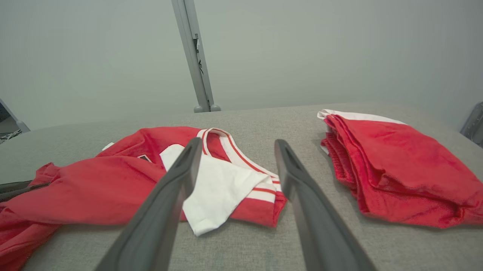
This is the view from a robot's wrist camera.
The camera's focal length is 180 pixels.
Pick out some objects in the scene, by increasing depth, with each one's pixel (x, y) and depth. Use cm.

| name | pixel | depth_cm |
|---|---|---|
| folded red garment | [394, 172] | 17.4 |
| red and white jacket | [108, 188] | 20.5 |

